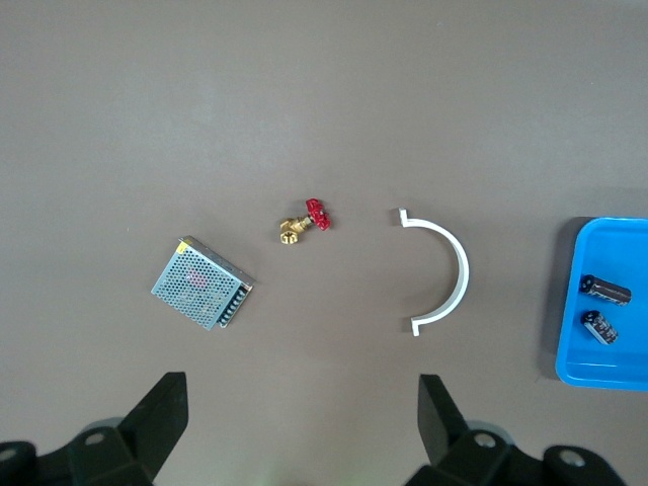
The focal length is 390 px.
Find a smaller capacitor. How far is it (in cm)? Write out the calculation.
Pixel: (592, 319)
Opposite edges: (586, 312), (613, 342)
Size in pixels = sqrt((613 - 586)**2 + (342 - 312)**2) = 40 px
Physical size ~ 5.8 cm
Distance = focal length * physical size / size in pixels = 390 * 5.8 / 40 = 56.5 cm
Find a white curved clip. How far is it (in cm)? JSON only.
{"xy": [456, 298], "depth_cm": 59.2}
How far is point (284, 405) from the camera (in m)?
0.669
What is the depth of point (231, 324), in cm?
64.8
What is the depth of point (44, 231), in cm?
63.4
